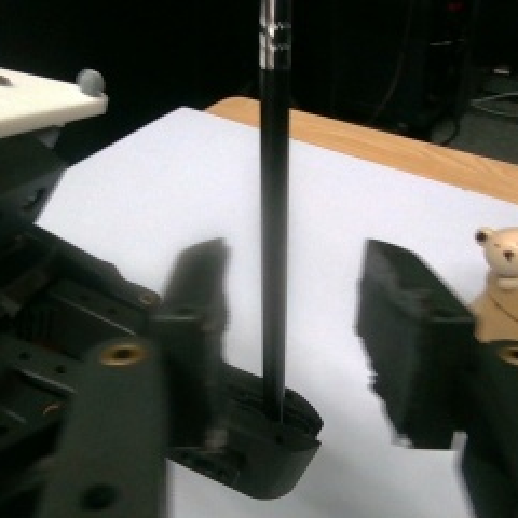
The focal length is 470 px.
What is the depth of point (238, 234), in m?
0.43
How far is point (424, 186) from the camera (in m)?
0.45
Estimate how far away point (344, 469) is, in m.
0.26
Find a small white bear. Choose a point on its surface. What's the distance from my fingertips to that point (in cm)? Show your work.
Where the fingertips would meet: at (284, 286), depth ~ 11.2 cm
Small white bear: at (512, 244), depth ~ 23.1 cm
Forward = object depth - fingertip depth = 23.1 - 11.2 = 11.9 cm
Right of the fingertips ~ 12.2 cm
Down from the fingertips ~ -1.3 cm
Total distance = sqrt(forward**2 + right**2 + down**2) = sqrt(11.9**2 + 12.2**2 + (-1.3)**2) = 17.1 cm
